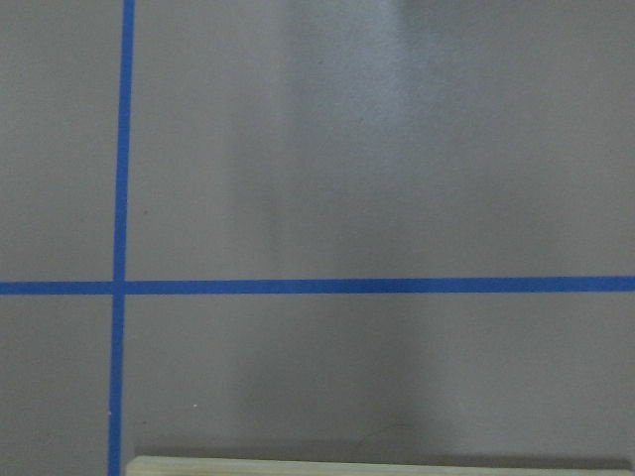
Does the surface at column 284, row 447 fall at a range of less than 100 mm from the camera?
No

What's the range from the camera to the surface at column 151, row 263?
Approx. 341 mm

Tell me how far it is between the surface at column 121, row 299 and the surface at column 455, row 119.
Approx. 274 mm

